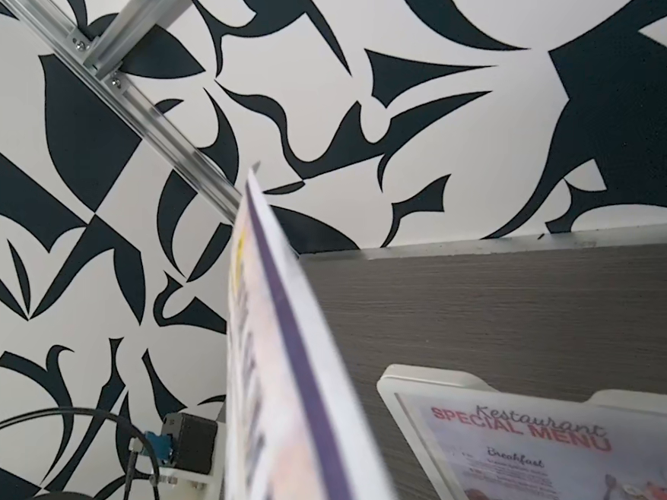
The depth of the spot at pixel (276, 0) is 50 cm.
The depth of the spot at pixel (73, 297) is 64 cm.
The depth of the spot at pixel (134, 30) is 56 cm.
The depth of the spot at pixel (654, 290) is 47 cm.
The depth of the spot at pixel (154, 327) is 72 cm.
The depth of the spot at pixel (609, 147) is 49 cm.
